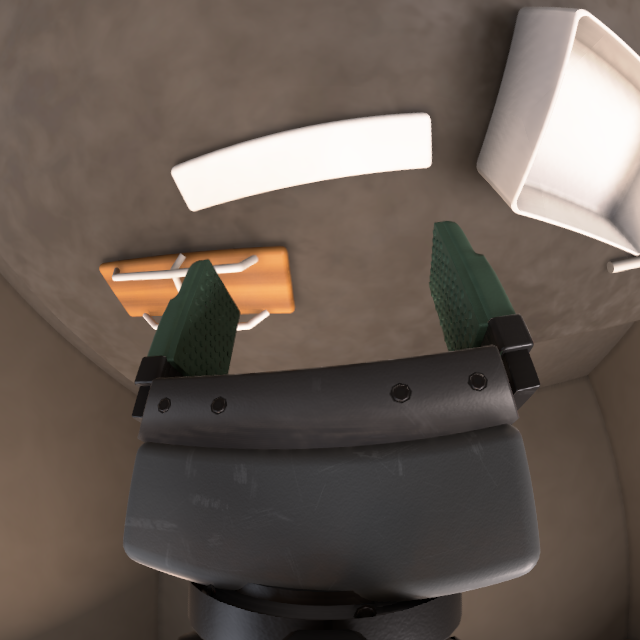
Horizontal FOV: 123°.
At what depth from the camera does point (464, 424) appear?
54 mm

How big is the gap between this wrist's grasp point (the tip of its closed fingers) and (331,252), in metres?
0.152

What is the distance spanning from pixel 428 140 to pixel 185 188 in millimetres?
188

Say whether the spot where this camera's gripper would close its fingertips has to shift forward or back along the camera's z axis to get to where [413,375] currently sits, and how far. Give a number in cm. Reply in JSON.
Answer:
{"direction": "back", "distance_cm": 6.6}

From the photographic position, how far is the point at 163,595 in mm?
1366

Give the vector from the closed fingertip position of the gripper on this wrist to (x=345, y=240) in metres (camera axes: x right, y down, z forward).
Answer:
(0.021, -0.051, 0.134)

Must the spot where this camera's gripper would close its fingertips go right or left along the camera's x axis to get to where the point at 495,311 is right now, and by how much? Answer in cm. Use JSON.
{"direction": "right", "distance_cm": 4.9}

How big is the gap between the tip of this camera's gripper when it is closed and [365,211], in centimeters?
13.5

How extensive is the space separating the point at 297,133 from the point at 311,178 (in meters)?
0.037

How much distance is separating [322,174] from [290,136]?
0.124 ft

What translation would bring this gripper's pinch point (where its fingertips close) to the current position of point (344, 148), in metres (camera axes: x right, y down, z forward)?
(0.015, -0.099, 0.056)

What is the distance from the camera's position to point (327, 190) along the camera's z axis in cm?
22.4

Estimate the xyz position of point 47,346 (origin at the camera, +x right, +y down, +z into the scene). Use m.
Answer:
(-1.544, 0.150, 1.187)

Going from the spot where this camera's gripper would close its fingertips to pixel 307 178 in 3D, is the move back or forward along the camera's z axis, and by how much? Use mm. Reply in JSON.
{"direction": "forward", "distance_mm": 75}

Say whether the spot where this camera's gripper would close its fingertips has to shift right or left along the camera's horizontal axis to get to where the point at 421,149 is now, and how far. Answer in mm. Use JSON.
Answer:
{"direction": "right", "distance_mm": 71}

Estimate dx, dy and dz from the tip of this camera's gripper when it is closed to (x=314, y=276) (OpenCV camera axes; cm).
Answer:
(-0.7, -2.2, 17.0)

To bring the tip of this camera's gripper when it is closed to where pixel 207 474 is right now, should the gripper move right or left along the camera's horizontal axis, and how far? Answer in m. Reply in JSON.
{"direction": "left", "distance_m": 0.027}

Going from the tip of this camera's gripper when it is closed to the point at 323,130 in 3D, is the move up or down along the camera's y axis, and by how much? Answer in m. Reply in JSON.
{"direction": "up", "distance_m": 0.107}

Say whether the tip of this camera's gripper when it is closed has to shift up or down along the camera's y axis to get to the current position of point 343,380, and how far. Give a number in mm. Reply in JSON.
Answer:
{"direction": "down", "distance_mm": 35}

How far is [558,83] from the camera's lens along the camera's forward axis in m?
0.087
